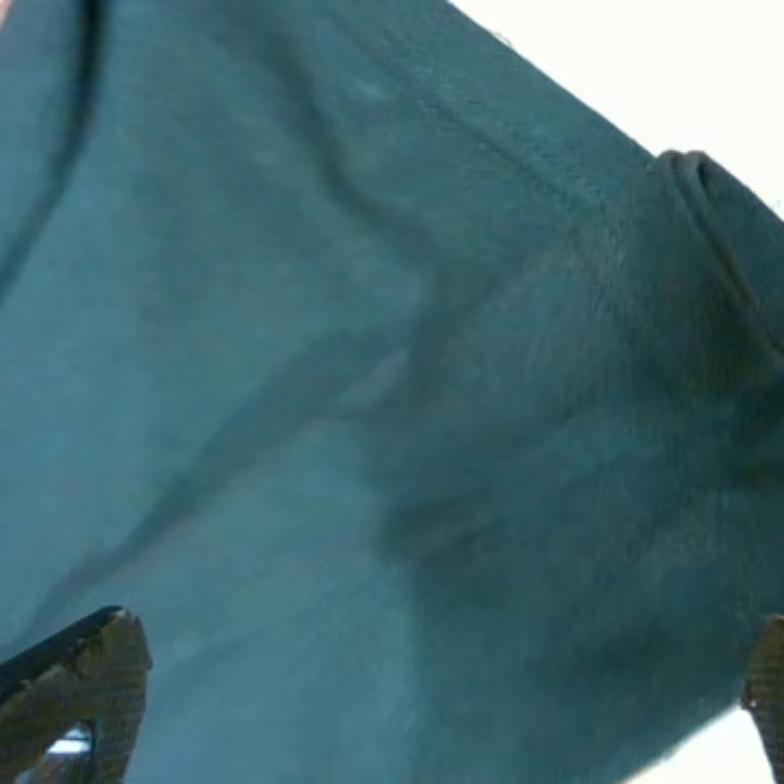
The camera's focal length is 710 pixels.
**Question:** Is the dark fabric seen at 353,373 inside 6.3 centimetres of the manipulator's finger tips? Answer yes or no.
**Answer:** No

